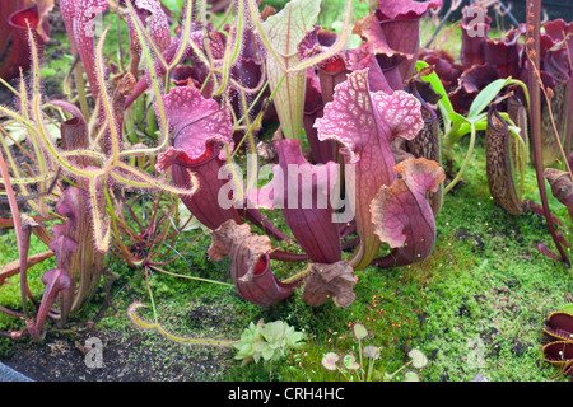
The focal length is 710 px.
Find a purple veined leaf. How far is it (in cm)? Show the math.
Location: (368, 146)
Opposite edges: (366, 70), (366, 266)
Size in the image = 266 - 70 = 196 px
True size ≈ 13.0 cm
Depth = focal length × true size / size in the image = 710 × 13.0 / 196 = 47.1 cm
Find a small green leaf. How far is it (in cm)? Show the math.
Location: (436, 85)
Opposite edges: (419, 61), (452, 111)
Size in the image = √((452 - 419)² + (111 - 61)²) = 60 px
True size ≈ 5.0 cm
Depth = focal length × true size / size in the image = 710 × 5.0 / 60 = 59.2 cm
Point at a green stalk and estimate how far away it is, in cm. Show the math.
Location: (465, 160)
Opposite edges: (445, 193), (474, 124)
Size in the image = √((474 - 445)² + (193 - 124)²) = 75 px
True size ≈ 6.2 cm
Depth = focal length × true size / size in the image = 710 × 6.2 / 75 = 58.7 cm
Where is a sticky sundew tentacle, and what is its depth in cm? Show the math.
Location: (107, 99)
Opposite edges: (106, 27), (116, 160)
Size in the image = √((116 - 106)² + (160 - 27)²) = 133 px
True size ≈ 8.1 cm
Depth = focal length × true size / size in the image = 710 × 8.1 / 133 = 43.2 cm
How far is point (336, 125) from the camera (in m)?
0.462
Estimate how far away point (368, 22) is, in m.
0.553
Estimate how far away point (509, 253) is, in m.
0.586
